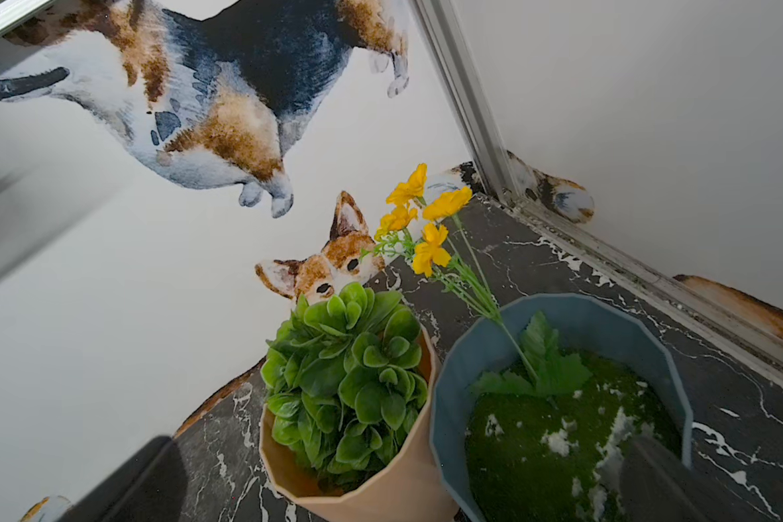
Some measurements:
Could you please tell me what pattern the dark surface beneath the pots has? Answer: White marble-like veining
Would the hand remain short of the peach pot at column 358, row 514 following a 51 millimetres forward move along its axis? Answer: yes
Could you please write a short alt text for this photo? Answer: Two potted plants on a dark marbled surface in front of a wall with painted animals.
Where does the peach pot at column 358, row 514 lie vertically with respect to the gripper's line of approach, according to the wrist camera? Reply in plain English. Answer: Relative to where the jaws point in the wrist view, the peach pot at column 358, row 514 is 189 millimetres down.
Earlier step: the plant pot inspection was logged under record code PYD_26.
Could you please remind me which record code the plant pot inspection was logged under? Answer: PYD_26
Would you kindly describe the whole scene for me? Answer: Two potted plants stand side by side on a dark, marbled surface in a corner. One is a peach pot full of leafy green rosettes, and the other is a blue-grey pot with yellow flowers rising from a green, mossy base. The pale wall behind them is decorated with watercolour-style animals, and a metal frame runs along the panel on the right.
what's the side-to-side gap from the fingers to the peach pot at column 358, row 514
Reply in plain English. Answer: The TCP must translate sideways to align with the peach pot at column 358, row 514, by 29 millimetres left.
